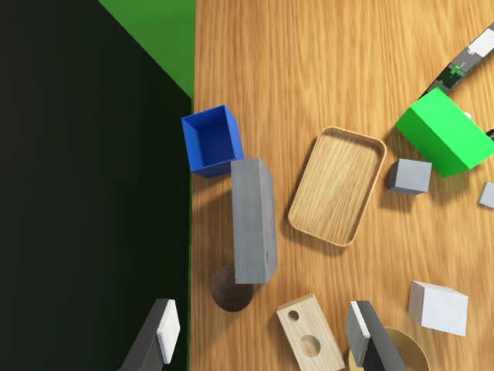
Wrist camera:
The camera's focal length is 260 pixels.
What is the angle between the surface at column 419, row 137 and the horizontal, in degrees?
about 90°

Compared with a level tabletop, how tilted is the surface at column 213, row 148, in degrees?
about 0°

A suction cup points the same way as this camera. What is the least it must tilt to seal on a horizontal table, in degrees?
about 16°

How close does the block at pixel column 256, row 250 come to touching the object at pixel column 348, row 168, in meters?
about 0.029 metres

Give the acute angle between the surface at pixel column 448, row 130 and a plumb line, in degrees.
about 90°

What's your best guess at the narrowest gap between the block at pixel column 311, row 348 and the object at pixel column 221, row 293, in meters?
about 0.050 metres

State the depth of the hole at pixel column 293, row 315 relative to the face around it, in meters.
about 0.019 metres

